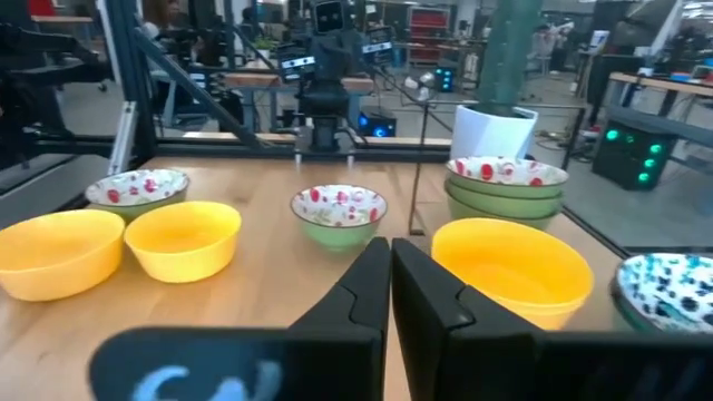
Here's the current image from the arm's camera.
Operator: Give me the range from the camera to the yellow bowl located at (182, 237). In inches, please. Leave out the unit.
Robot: 18
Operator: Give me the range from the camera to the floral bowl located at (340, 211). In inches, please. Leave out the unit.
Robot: 20
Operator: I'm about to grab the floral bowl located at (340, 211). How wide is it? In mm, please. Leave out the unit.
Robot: 106
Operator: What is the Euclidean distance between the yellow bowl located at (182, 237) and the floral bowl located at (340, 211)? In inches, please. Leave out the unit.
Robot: 8
